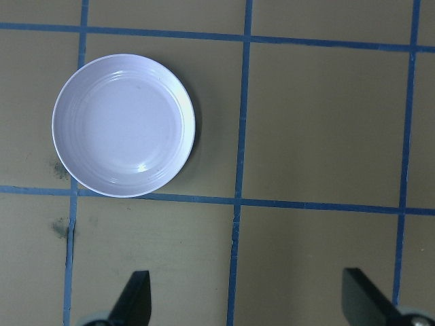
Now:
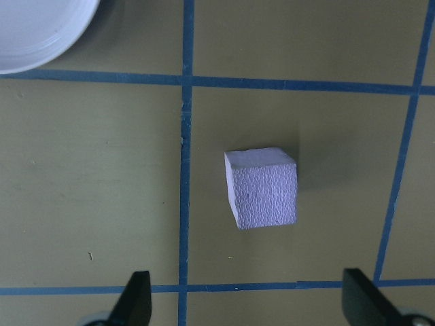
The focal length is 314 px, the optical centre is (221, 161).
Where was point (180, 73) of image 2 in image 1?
[233, 196]
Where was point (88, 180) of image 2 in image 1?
[165, 269]
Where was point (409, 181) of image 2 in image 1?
[407, 280]
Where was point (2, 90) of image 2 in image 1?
[118, 205]
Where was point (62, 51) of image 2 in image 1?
[163, 184]
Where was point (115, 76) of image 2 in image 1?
[191, 198]
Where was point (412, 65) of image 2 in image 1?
[396, 193]
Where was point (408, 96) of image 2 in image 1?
[397, 215]
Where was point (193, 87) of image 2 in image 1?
[241, 206]
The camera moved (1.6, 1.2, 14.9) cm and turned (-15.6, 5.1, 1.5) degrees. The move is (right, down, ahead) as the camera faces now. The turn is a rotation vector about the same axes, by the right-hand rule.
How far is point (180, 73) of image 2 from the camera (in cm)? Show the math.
In image 1: (233, 196)
Lens distortion: small
Without the rotation = (233, 196) rotated by (15.6, -5.1, -1.5) degrees = (205, 110)
Parallax in y = 110 - 73 = 37 px
Pixels from centre = 110 - 161 = -51 px
Depth = (focal length * move down - pixels from centre * move ahead) / parallax = (314 * 1.2 - (-51) * 14.9) / 37 = (376.8 - (-759.9)) / 37 = 1136.7 / 37 = 30.7 cm
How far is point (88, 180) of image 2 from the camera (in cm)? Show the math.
In image 1: (165, 269)
Lens distortion: small
Without the rotation = (165, 269) rotated by (15.6, -5.1, -1.5) degrees = (141, 182)
Parallax in x = 141 - 88 = 53 px
Pixels from centre = 141 - 221 = -80 px
Depth = (focal length * move right - pixels from centre * move ahead) / parallax = (314 * 1.6 - (-80) * 14.9) / 53 = (502.4 - (-1192)) / 53 = 1694.4 / 53 = 32.0 cm
